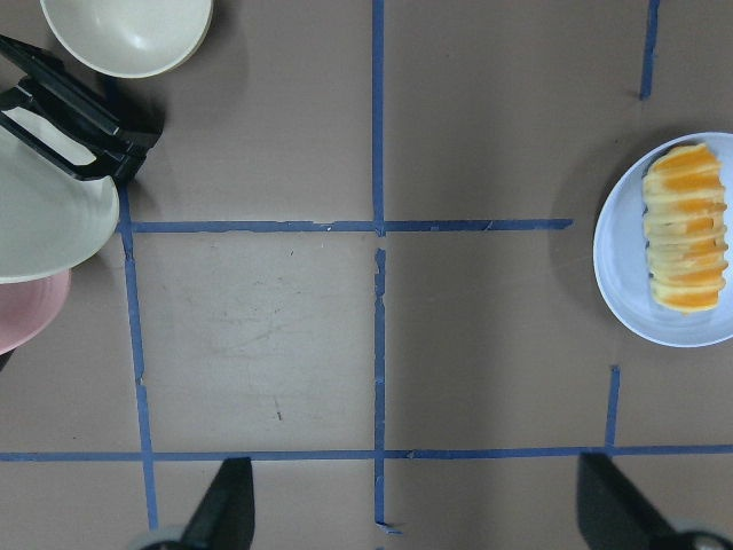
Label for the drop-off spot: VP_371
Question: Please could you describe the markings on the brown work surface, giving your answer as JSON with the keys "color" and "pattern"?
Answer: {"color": "blue", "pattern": "grid-like lines"}

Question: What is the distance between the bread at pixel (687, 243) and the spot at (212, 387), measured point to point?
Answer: My estimate is 18.4 in.

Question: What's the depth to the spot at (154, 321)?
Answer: I'd say 20.6 in.

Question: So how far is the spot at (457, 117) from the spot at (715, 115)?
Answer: ~9.4 in

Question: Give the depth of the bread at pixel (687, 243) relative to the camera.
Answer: The depth is 18.4 in.

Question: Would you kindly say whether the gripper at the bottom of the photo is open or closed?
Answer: It is open

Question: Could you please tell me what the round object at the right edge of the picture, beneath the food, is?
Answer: A plate

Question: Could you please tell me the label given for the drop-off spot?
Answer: The drop-off spot's label is VP_371.

